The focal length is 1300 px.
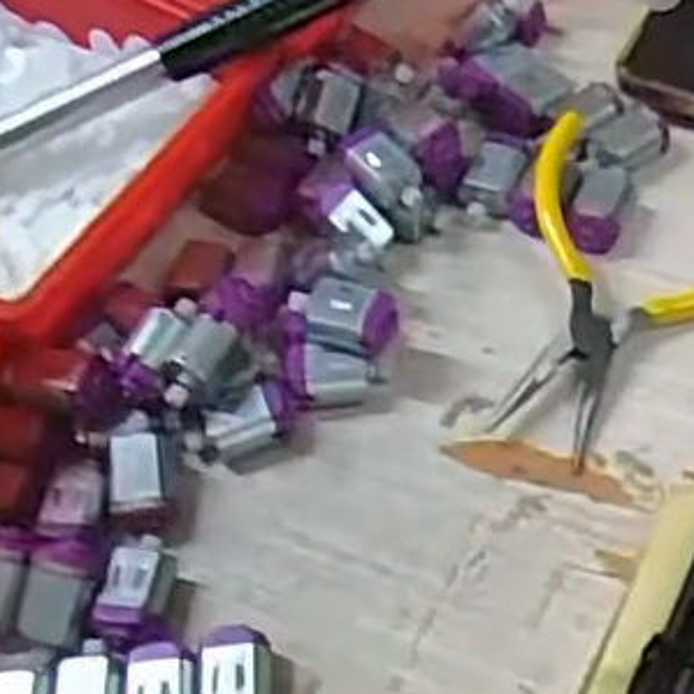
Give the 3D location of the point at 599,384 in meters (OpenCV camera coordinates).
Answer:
(0.078, 0.011, 0.398)

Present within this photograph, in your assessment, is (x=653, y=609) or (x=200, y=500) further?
(x=200, y=500)

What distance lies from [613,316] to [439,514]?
86 millimetres

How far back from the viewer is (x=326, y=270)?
41.8 centimetres

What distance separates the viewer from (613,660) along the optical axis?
315 mm

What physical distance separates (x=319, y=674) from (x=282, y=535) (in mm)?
48

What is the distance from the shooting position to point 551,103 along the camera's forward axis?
469 millimetres

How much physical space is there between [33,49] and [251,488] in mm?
197

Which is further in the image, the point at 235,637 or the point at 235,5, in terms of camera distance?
the point at 235,5

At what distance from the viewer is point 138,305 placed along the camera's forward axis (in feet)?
1.41

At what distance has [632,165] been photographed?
45.4 cm

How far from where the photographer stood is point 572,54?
1.680 feet

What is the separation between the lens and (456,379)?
0.41 m

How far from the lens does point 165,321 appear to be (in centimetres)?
40.0

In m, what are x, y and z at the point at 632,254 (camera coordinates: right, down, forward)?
(0.095, -0.031, 0.434)

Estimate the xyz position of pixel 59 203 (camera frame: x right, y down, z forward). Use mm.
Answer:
(-97, -48, 452)

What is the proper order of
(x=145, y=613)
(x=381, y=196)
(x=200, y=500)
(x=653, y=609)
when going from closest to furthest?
(x=653, y=609), (x=145, y=613), (x=200, y=500), (x=381, y=196)

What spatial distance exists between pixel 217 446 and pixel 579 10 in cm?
24.1

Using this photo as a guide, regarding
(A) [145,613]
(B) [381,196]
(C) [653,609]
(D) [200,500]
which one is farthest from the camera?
(B) [381,196]

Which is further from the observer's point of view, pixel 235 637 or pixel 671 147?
pixel 671 147

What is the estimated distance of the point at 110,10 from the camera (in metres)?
0.48

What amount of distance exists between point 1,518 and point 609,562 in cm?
17.6

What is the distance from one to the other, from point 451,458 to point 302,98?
0.15m
